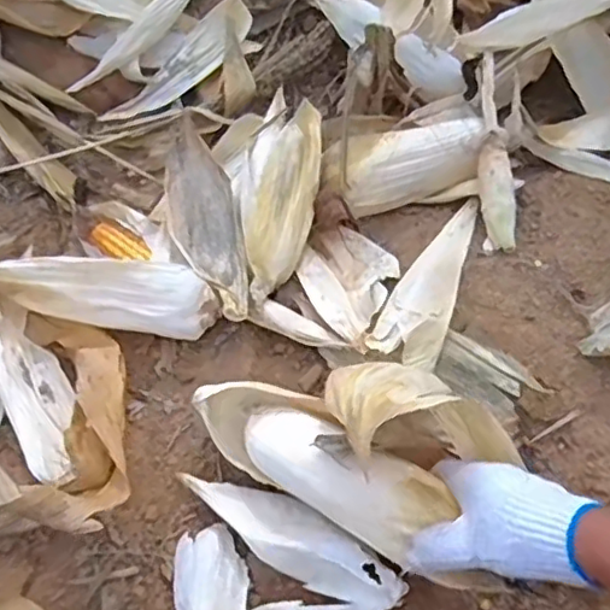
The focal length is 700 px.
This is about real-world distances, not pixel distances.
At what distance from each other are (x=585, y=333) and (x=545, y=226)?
5.45 inches

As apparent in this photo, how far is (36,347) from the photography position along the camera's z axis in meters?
0.667

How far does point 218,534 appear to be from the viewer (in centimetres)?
59.1

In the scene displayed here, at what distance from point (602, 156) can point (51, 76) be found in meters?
0.663

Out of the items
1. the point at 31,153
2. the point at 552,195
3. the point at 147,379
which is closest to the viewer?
the point at 147,379

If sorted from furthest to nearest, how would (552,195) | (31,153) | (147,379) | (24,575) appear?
(31,153) > (552,195) > (147,379) > (24,575)

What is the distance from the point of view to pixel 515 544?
43.7 centimetres

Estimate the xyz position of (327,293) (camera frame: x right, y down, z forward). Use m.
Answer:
(0.022, -0.011, 0.683)

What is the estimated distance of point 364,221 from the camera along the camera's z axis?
2.504 ft

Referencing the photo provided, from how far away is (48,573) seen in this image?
55.2 centimetres

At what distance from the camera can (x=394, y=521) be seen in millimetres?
503

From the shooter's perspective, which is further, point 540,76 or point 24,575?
point 540,76

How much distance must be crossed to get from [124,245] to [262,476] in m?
0.285

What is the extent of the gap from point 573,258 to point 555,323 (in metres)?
0.078

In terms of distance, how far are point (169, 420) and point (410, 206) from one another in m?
0.350

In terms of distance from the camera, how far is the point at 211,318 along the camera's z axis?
67.2 centimetres

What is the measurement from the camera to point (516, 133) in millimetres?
794

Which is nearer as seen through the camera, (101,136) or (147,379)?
(147,379)

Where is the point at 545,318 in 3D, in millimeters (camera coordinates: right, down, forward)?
(224, 13, 659)

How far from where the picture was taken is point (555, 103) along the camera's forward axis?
0.893 m

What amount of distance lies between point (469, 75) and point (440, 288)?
0.986ft

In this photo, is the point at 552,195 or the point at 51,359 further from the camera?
the point at 552,195

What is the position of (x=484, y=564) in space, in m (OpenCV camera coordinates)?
(0.115, 0.167, 0.455)
